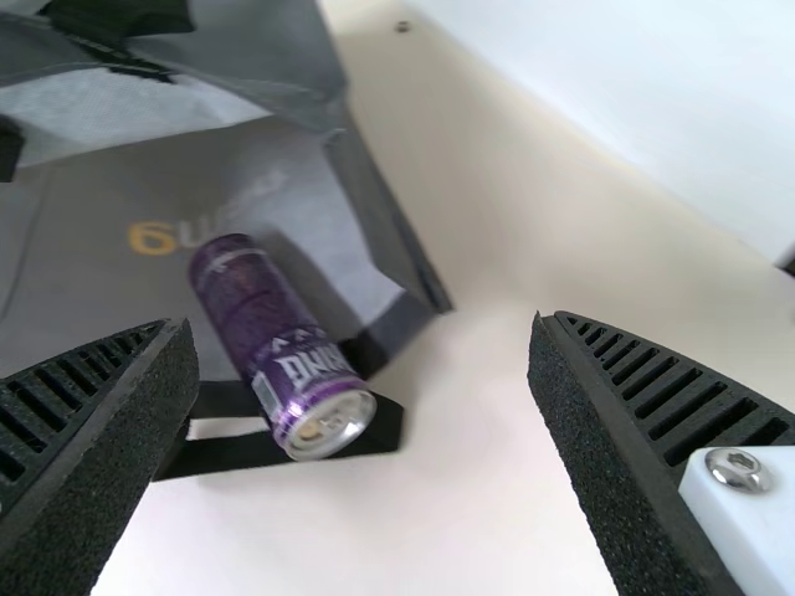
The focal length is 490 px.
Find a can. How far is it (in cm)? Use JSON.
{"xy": [318, 406], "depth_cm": 26.4}
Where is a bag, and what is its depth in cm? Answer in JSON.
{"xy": [169, 124], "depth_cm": 21.5}
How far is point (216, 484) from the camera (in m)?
0.34
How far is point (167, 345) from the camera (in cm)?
10.0
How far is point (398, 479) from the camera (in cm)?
31.2
